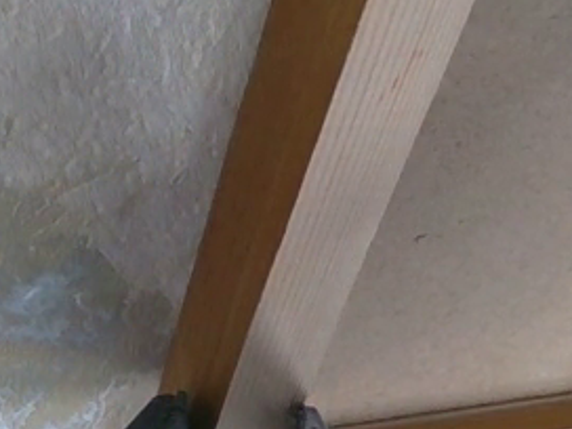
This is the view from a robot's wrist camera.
The spot at column 36, row 78 has a depth from the camera of 11.2 cm.
In terms of distance to the camera, between the spot at column 120, row 291 and the spot at column 398, row 118 the larger belongs to the spot at column 120, row 291.
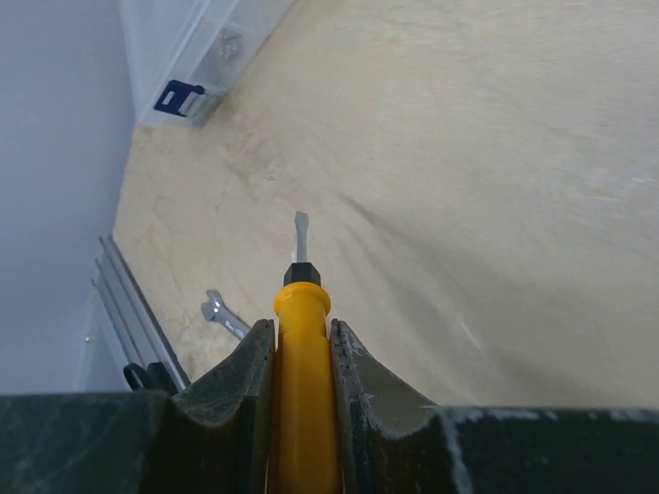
The yellow flathead screwdriver at column 303, row 303 has a depth from the camera of 13.4 cm.
In terms of distance to the camera, between the spot at column 489, row 140 and the spot at column 142, row 131 the larger belongs to the spot at column 142, row 131.
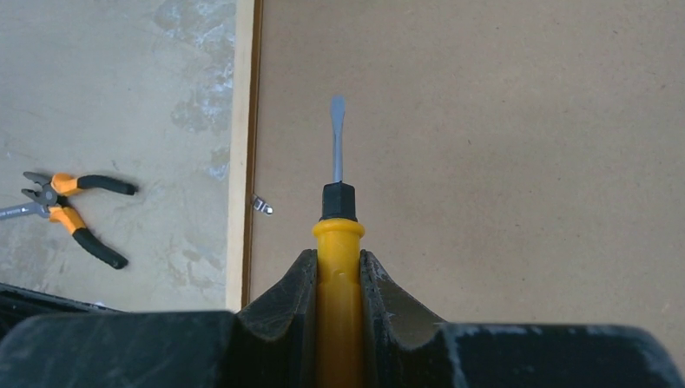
The spot at column 550, row 135 has a depth from the camera of 21.6 cm.
In terms of distance to the camera, between the yellow-handled screwdriver at column 338, row 233 and the spot at column 93, row 180 the larger belongs to the spot at column 93, row 180.
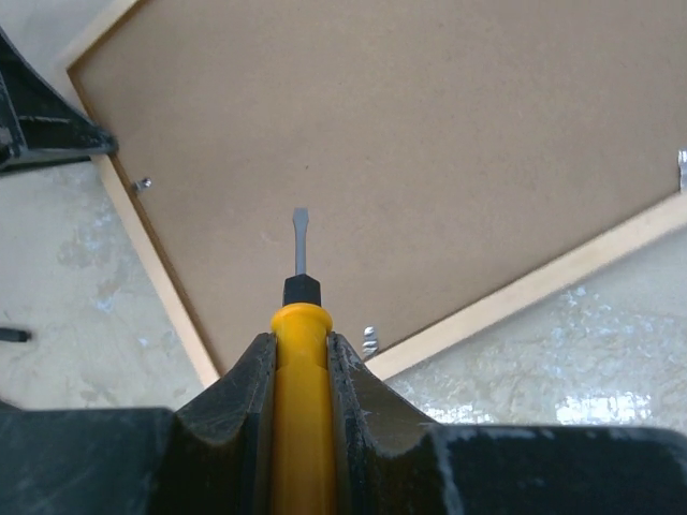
The spot at column 506, row 27 has a depth from the camera of 27.4 cm.
In terms of distance to the camera, between the spot at column 599, row 129 and the spot at column 88, row 274 the larger belongs to the spot at column 88, row 274.
